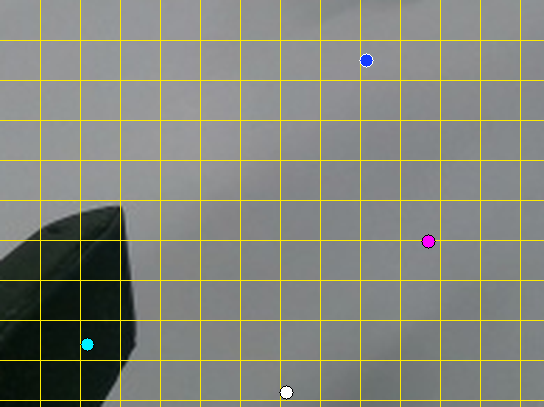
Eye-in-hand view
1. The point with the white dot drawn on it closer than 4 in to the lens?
No
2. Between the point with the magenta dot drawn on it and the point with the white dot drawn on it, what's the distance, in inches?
Around 2.3 in
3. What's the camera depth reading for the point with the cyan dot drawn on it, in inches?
Around 3.3 in
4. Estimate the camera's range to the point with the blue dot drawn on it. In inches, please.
Around 8.7 in
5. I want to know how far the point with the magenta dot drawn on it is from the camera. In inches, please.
Around 6.8 in
